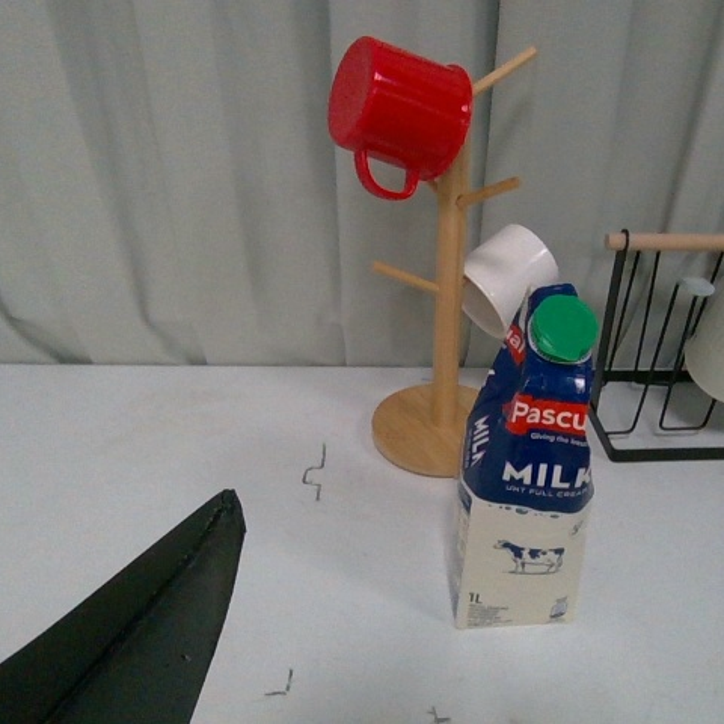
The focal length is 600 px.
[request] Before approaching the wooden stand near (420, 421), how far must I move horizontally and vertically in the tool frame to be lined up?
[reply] Left: 1.0 centimetres, down: 23.6 centimetres.
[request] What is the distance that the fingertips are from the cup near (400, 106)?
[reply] 30.6 centimetres.
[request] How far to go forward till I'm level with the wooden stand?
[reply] 36.2 centimetres.
